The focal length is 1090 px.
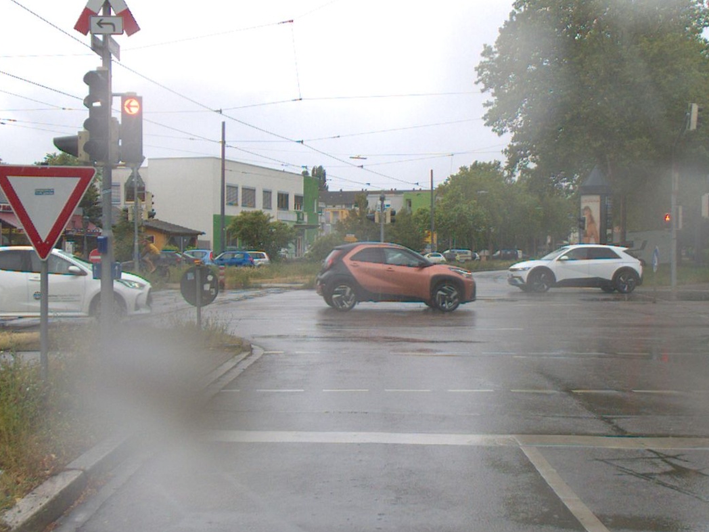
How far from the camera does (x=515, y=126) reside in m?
55.6

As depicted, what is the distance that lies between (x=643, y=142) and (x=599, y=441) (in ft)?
151

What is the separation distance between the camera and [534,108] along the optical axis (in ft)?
179

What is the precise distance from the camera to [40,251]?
8775 millimetres

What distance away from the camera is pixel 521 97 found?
5605cm

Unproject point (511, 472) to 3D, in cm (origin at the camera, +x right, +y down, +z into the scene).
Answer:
(110, 138, 769)

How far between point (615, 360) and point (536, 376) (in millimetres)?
2773

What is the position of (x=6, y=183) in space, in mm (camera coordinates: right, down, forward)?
(-2777, -624, 8693)

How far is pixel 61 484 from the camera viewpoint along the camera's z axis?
21.7 feet

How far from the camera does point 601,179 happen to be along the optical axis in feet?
168

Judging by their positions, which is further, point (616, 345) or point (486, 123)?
point (486, 123)

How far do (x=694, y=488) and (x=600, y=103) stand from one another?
1917 inches

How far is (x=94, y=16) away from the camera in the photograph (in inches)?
533

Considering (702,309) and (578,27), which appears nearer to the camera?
(702,309)

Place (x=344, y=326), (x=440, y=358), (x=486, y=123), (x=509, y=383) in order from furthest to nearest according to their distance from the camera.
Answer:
(x=486, y=123) > (x=344, y=326) > (x=440, y=358) > (x=509, y=383)

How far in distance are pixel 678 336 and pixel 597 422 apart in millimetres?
10346

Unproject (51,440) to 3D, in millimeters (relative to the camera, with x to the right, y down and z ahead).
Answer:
(-2289, 1253, 8243)

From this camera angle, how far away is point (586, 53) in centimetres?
5600

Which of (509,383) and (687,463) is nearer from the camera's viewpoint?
(687,463)

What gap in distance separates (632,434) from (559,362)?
217 inches

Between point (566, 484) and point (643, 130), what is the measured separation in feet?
162

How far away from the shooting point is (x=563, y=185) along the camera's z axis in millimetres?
66106

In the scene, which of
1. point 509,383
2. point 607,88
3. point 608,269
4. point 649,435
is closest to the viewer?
point 649,435
